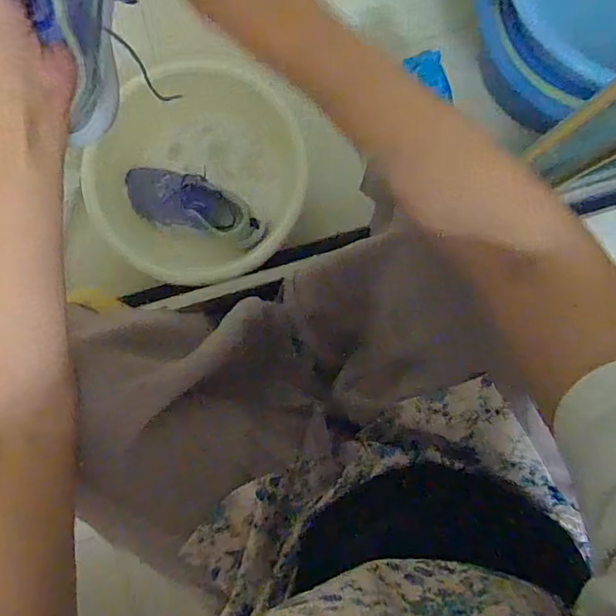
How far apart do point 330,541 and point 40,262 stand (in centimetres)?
38.1

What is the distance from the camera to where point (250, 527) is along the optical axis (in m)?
0.420

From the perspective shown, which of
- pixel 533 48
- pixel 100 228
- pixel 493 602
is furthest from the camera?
pixel 100 228

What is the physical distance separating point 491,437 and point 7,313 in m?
0.379

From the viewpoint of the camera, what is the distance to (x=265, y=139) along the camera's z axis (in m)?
0.852

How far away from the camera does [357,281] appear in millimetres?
631

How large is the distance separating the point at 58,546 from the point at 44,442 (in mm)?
61

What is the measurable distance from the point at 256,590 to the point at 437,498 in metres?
0.185

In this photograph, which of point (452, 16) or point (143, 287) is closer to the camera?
point (143, 287)

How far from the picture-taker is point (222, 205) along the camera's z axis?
0.825 meters

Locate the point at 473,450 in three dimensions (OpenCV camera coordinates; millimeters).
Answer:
(147, 126, 445)

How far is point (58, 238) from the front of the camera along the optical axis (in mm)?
342

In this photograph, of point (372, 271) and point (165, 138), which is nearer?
point (372, 271)

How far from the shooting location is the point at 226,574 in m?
0.422

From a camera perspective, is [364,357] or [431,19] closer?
[364,357]

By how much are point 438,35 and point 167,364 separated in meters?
0.961

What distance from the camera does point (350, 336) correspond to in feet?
2.095

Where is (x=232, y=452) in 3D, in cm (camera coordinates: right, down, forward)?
(-7.1, 13.6, 47.3)

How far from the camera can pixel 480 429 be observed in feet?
1.421

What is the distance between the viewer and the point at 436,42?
1.096 m

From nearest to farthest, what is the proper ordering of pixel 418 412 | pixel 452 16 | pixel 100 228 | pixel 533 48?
1. pixel 418 412
2. pixel 533 48
3. pixel 100 228
4. pixel 452 16

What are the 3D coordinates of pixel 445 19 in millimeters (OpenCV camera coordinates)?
(290, -609, 1063)

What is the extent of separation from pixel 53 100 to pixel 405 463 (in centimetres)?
41.5
